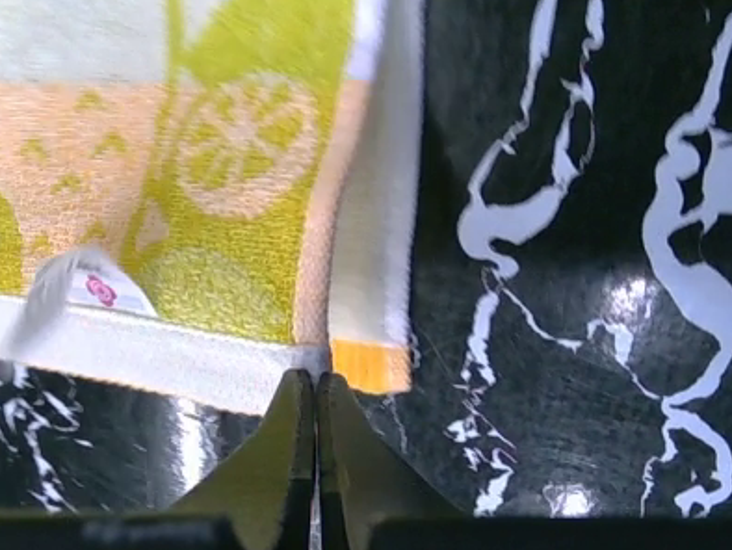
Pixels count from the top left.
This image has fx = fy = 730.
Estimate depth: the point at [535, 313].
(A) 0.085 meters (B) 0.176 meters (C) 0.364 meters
B
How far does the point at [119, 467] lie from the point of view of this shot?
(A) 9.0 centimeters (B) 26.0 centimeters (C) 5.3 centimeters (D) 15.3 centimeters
B
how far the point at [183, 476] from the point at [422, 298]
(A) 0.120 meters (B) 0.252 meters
A
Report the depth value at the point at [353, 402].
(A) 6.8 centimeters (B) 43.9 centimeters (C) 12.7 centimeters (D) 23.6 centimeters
C
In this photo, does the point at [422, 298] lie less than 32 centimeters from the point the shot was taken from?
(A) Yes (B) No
A
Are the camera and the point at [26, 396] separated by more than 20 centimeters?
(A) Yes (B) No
A
